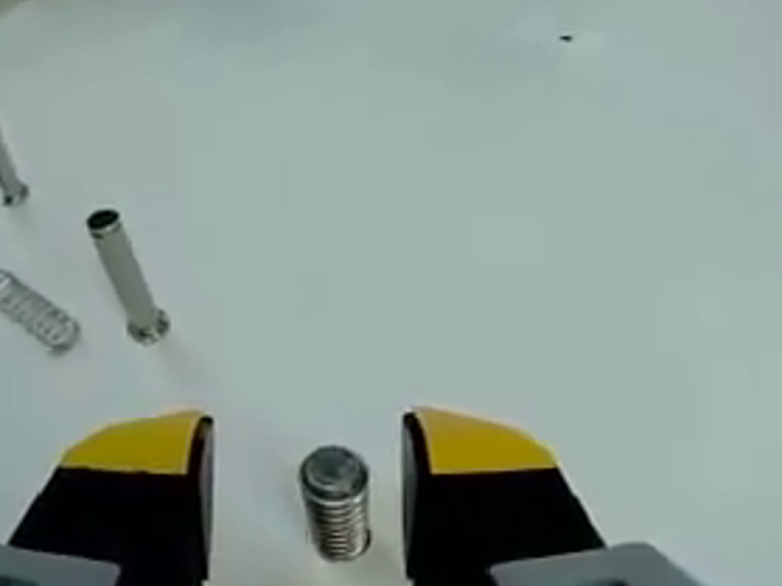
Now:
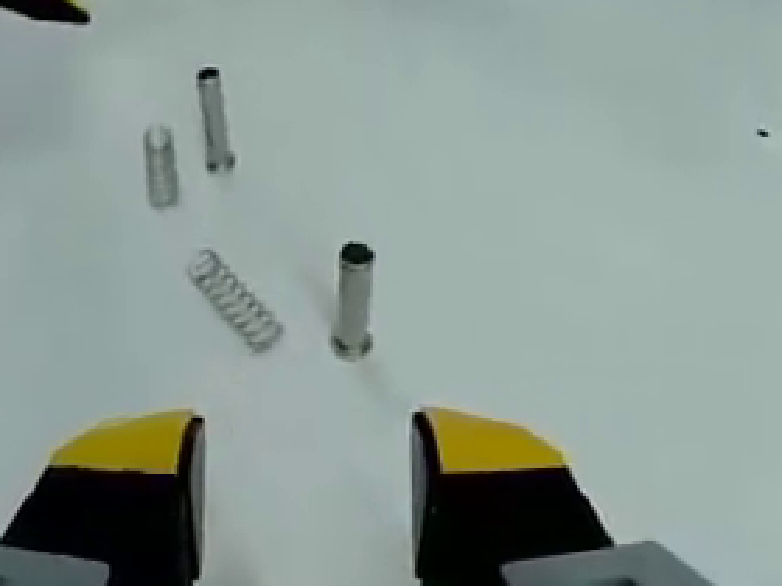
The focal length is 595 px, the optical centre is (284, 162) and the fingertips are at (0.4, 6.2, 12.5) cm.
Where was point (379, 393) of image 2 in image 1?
[181, 368]
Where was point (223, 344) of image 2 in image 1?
[27, 353]
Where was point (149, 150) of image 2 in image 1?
out of view
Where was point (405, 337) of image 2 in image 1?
[200, 310]
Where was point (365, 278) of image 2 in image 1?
[125, 248]
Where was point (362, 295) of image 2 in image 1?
[131, 268]
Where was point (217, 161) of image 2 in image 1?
[11, 194]
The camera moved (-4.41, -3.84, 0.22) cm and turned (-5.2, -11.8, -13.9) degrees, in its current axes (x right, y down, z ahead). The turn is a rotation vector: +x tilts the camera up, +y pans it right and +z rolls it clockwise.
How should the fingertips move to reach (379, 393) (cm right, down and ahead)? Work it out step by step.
Same point in image 1: (181, 368)
Lens distortion: too large to triangulate
Depth by eye ≈ 21.4 cm
Right of the camera ≈ 3.7 cm
Down from the camera ≈ 8.9 cm
From the fingertips = (right, down, depth) − fingertips = (3.7, 8.9, 21.4) − (0.4, 6.2, 12.5) = (3.3, 2.7, 8.9) cm
Is that point where the fingertips would close? no
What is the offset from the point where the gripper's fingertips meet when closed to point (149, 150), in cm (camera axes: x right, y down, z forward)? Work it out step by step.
Same point in image 1: out of view, so can't triangulate
Depth by eye ≈ 31.9 cm
Right of the camera = (x − centre x) × depth / focal length = (149 − 284) × 31.9 / 595 = -7.2 cm
Down from the camera = (y − centre y) × depth / focal length = (150 − 162) × 31.9 / 595 = -0.6 cm
From the fingertips = (right, down, depth) − fingertips = (-7.2, -0.6, 31.9) − (0.4, 6.2, 12.5) = (-7.6, -6.8, 19.4) cm
Is that point where the fingertips would close? no
